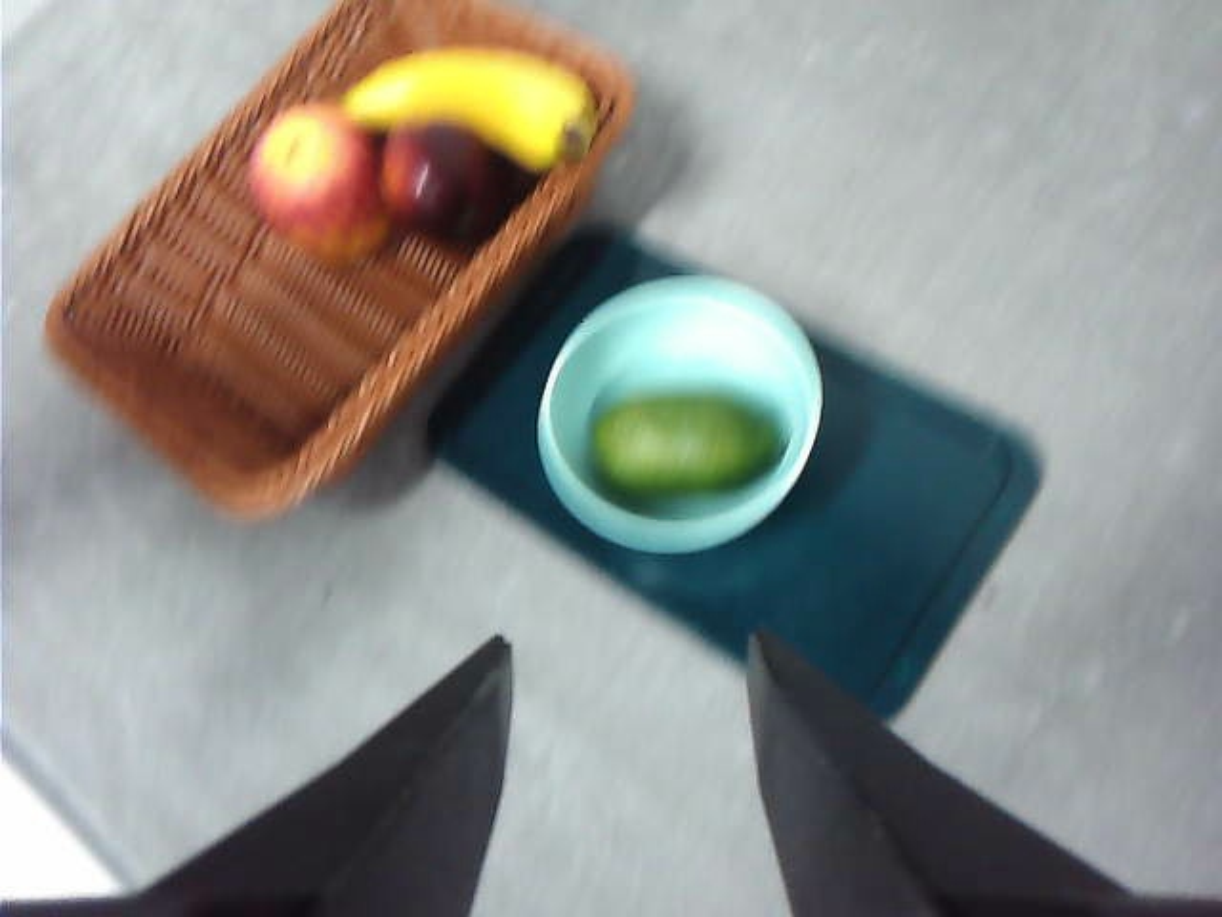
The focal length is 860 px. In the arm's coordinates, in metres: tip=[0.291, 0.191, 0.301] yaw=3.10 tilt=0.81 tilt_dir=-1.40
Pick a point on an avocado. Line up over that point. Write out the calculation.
Avocado: at (682, 444)
Going straight down, the gripper lands at: (759, 781)
Error right in the image: about -0.021 m
Error up in the image: about 0.130 m
Image right, in the arm's axes = (cos(yaw), sin(yaw)) = (cos(3.10), sin(3.10)) = (-0.999, 0.042)
Image up, in the arm's axes = (-sin(yaw), cos(yaw)) = (-0.042, -0.999)
Move = error right * image right + error up * image up = -0.021 * (-0.999, 0.042) + 0.130 * (-0.042, -0.999) = (0.016, -0.131) m
Goal = tip + move = (0.291, 0.191) + (0.016, -0.131) = (0.307, 0.060) m
Distance to move = sqrt(0.016^2 + (-0.131)^2) = 0.132 m
Lined up before moving (within 0.02 m)? 0.132 >= 0.02, so no
